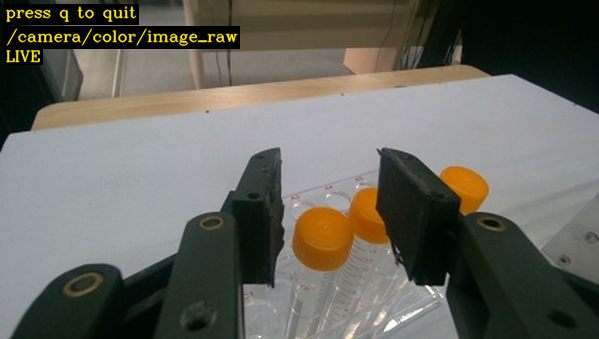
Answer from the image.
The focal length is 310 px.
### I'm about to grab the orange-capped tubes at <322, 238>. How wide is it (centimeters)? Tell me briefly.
About 2.1 centimetres across.

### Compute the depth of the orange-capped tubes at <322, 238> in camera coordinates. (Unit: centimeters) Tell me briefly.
Maybe 10.3 centimetres.

